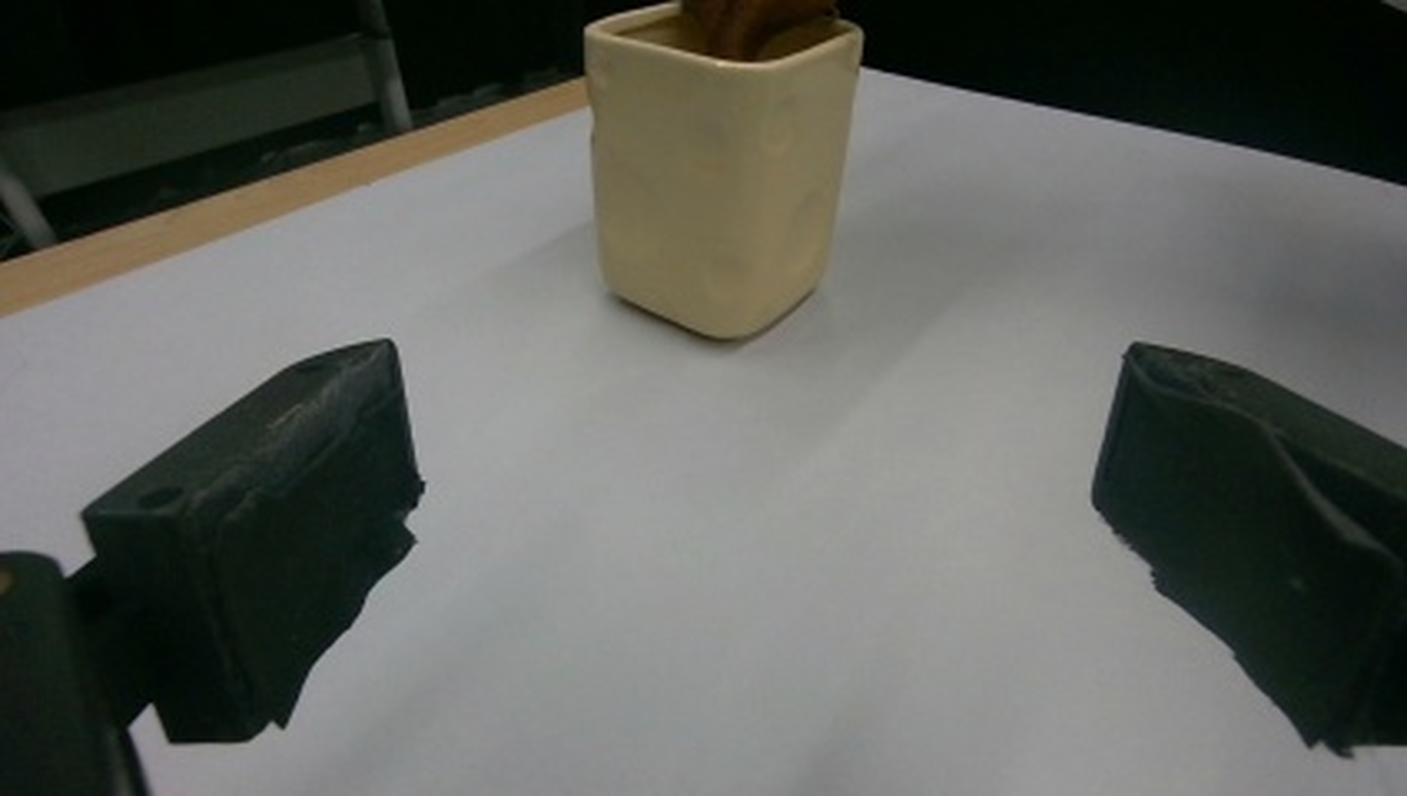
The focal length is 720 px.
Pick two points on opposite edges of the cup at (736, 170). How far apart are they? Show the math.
Actual size ~ 9.9 cm
Endpoints: (592, 170), (844, 170)
Size in pixels = 844 - 592 = 252 px
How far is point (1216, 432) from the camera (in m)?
0.07
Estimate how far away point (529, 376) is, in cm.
27.9
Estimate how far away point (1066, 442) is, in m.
0.26
